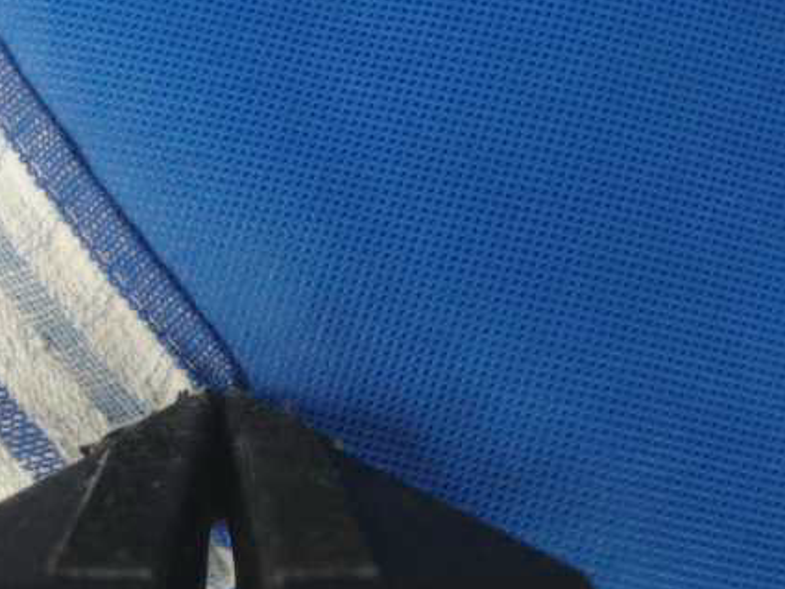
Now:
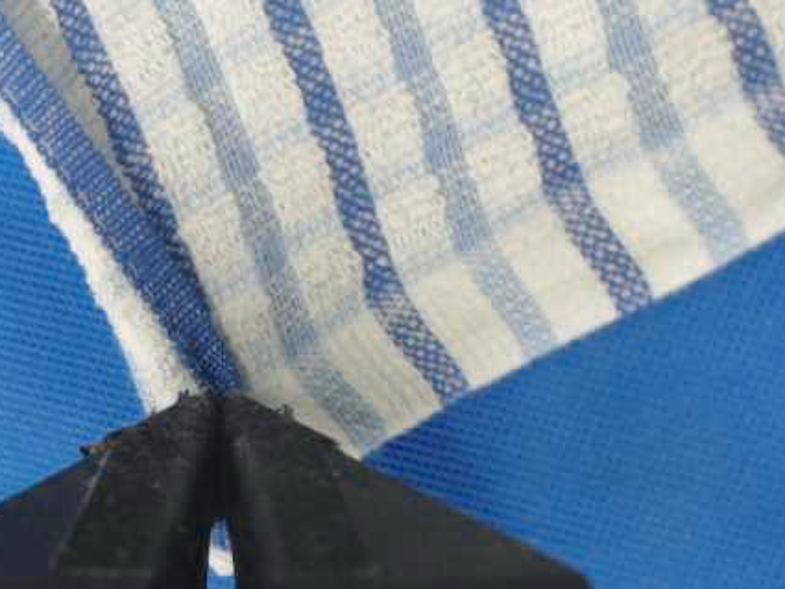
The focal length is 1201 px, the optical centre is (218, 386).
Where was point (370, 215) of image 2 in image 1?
out of view
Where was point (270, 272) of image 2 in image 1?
out of view
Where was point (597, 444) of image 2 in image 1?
out of view
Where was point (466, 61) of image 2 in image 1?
out of view
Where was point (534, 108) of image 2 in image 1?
out of view
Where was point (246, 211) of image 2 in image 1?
out of view
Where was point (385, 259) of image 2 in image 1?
out of view
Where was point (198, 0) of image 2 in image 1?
out of view
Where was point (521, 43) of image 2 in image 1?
out of view
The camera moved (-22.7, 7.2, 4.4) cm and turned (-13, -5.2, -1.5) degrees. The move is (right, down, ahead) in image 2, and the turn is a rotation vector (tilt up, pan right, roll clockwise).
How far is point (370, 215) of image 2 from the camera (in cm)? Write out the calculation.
Match in image 1: out of view, so can't triangulate
Depth by eye ≈ 16.9 cm
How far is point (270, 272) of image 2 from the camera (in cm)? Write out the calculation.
Match in image 1: out of view, so can't triangulate
Depth by eye ≈ 17.1 cm
